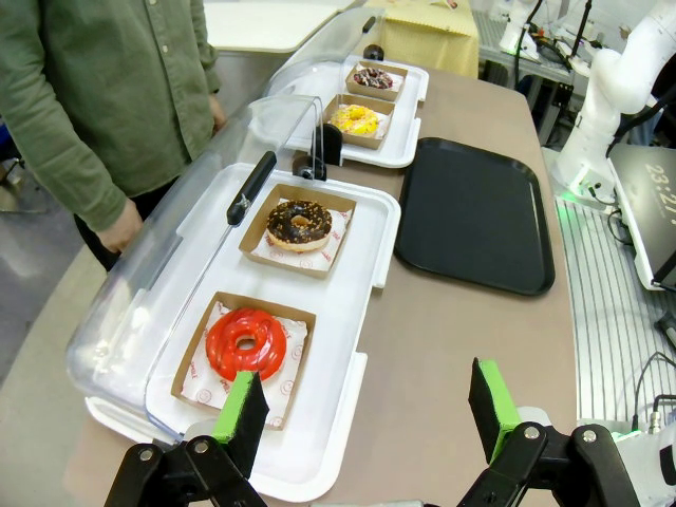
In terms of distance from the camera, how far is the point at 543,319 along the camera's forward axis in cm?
49.9

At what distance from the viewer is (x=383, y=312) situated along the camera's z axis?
0.493 metres

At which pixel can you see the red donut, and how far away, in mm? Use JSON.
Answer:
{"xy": [247, 342], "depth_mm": 424}

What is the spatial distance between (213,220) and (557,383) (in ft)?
1.525

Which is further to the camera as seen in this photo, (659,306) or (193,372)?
(659,306)

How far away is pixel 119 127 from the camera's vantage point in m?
0.525

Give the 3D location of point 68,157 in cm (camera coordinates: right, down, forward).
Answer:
(-38.6, -14.5, 44.0)

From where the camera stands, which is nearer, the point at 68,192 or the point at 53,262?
the point at 68,192

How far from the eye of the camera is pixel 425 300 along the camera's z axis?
508 millimetres

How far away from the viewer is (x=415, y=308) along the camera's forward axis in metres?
0.497

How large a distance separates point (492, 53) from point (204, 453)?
2.012 meters

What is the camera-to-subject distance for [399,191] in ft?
2.099

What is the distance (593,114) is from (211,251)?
944 millimetres

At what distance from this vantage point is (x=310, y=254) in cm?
52.9

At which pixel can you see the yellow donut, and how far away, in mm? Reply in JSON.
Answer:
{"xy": [356, 119], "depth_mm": 723}

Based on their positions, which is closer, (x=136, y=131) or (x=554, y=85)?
(x=136, y=131)

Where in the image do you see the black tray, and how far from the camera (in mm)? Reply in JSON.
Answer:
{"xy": [474, 210], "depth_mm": 628}

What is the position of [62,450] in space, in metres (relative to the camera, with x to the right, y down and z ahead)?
(-1.024, 0.712, 1.032)

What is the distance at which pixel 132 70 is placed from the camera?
0.482m

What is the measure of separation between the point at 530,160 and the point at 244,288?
0.653 meters
